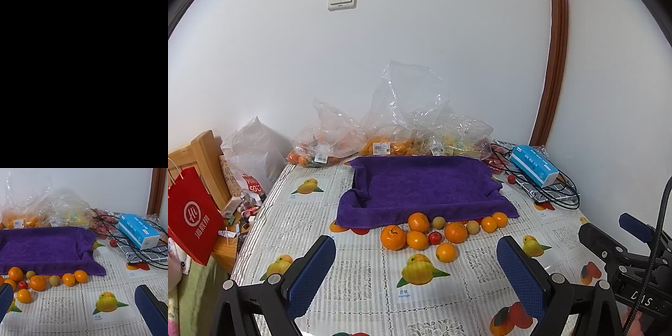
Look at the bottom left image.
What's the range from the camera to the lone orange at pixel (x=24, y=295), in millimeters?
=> 300 millimeters.
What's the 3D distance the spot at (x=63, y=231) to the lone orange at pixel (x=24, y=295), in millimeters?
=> 305 millimeters.
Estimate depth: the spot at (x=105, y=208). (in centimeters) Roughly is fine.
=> 69 centimeters.
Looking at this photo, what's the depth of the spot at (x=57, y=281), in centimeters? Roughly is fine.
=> 35 centimeters.
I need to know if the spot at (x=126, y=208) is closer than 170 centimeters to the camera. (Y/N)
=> Y.
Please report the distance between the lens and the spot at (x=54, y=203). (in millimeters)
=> 495 millimeters.
